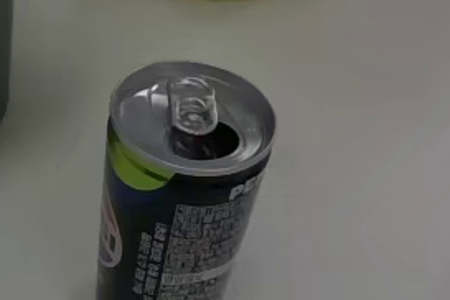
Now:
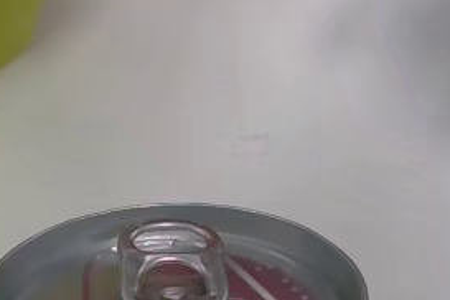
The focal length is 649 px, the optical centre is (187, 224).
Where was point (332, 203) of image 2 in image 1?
out of view
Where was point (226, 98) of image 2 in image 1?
out of view
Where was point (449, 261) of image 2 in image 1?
out of view
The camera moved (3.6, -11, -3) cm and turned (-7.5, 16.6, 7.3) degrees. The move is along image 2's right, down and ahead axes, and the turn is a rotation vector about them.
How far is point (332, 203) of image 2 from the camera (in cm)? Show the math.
Same point in image 1: out of view, so can't triangulate
Estimated depth ≈ 46.9 cm
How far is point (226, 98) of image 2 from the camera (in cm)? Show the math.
Same point in image 1: out of view, so can't triangulate
Estimated depth ≈ 50.2 cm
